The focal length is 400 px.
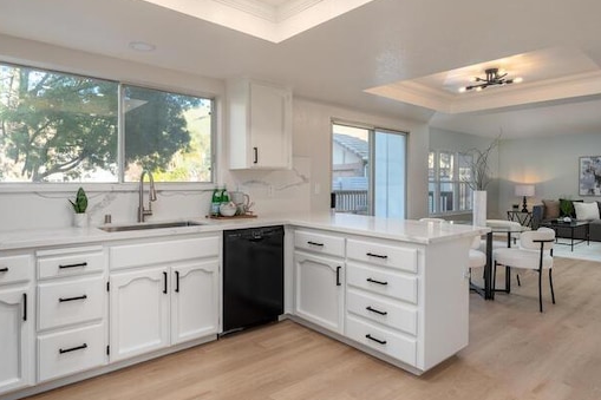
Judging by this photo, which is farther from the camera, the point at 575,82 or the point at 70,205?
the point at 575,82

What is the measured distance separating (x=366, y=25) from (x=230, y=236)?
5.47 ft

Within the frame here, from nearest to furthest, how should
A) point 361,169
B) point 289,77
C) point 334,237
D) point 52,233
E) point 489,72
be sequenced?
point 52,233 < point 334,237 < point 289,77 < point 489,72 < point 361,169

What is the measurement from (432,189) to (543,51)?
405 cm

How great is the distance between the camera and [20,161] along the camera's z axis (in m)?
2.56

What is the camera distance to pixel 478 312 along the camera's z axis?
3.68m

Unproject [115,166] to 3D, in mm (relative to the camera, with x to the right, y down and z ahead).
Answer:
(-1431, -254, 2977)

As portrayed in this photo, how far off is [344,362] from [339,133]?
9.87 ft

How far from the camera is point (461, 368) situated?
256 cm

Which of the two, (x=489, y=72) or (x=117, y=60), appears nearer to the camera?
(x=117, y=60)

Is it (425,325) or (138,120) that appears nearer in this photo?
(425,325)

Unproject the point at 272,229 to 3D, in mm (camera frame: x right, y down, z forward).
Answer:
(-230, 237, 3151)

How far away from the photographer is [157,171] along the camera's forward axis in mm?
3220

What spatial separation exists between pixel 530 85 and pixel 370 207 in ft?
7.66

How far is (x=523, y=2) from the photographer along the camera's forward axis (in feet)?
7.45

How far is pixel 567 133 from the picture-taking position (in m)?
9.22

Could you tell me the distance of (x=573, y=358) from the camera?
2760 millimetres

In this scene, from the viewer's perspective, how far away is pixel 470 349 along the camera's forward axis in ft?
9.36

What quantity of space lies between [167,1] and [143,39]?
0.51 m

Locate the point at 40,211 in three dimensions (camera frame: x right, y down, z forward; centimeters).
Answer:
(-176, 8, 256)

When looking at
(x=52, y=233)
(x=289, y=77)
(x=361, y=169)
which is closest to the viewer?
(x=52, y=233)

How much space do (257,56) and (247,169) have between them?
1046 mm

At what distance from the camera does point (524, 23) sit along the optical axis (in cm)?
255
